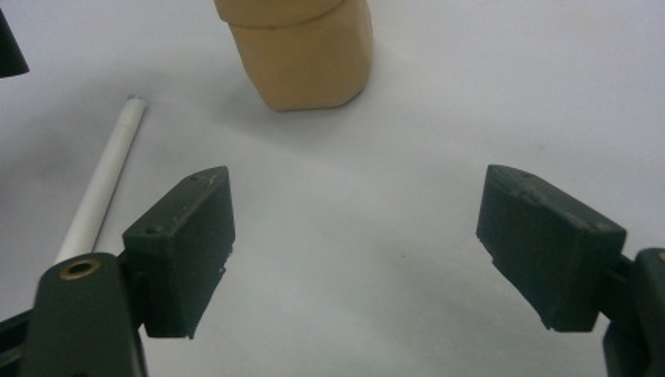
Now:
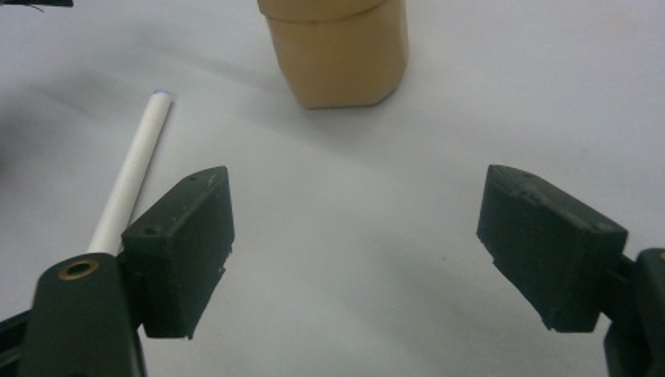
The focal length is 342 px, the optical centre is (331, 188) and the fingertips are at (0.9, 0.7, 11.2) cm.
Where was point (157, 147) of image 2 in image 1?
[130, 153]
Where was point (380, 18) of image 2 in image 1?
[336, 21]
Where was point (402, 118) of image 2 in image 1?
[369, 118]
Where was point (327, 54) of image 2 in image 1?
[287, 58]
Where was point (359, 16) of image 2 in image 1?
[315, 21]
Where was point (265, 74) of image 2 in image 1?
[232, 78]
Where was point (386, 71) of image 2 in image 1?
[349, 73]
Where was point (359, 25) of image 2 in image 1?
[316, 30]
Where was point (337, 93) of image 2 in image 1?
[303, 95]
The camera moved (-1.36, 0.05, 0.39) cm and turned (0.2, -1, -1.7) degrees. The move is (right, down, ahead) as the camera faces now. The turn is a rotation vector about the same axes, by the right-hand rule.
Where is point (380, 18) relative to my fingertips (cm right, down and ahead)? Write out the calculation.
Match in image 1: (336, 21)
Lens distortion: small
Without the rotation = (336, 21) rotated by (-0.2, 1, 1.7) degrees = (347, 23)
Parallax in x = 347 - 380 = -33 px
Pixels from centre = 347 - 331 = 16 px
Depth = (focal length × move right - pixels from centre × move ahead) / parallax = (342 × (-1.36) - 16 × 0.39) / (-33) = (-465.12 - 6.24) / (-33) = -471.36 / (-33) = 14.3 cm
Right of the camera = (x - centre x) × depth / focal length = (380 - 331) × 14.3 / 342 = 2.0 cm
Down from the camera = (y - centre y) × depth / focal length = (18 - 188) × 14.3 / 342 = -7.1 cm
From the fingertips = (right, down, depth) - fingertips = (2.0, -7.1, 14.3) - (0.9, 0.7, 11.2) = (1.1, -7.8, 3.1) cm
Between the fingers? no
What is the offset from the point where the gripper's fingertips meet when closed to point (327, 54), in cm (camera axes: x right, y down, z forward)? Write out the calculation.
Match in image 1: (287, 58)
Lens distortion: small
Without the rotation = (287, 58) rotated by (-0.2, 1, 1.7) degrees = (297, 58)
Parallax in x = 297 - 327 = -30 px
Pixels from centre = 297 - 331 = -34 px
Depth = (focal length × move right - pixels from centre × move ahead) / parallax = (342 × (-1.36) - (-34) × 0.39) / (-30) = (-465.12 - (-13.26)) / (-30) = -451.86 / (-30) = 15.1 cm
Right of the camera = (x - centre x) × depth / focal length = (327 - 331) × 15.1 / 342 = -0.2 cm
Down from the camera = (y - centre y) × depth / focal length = (54 - 188) × 15.1 / 342 = -5.9 cm
From the fingertips = (right, down, depth) - fingertips = (-0.2, -5.9, 15.1) - (0.9, 0.7, 11.2) = (-1.1, -6.6, 3.9) cm
Between the fingers? no
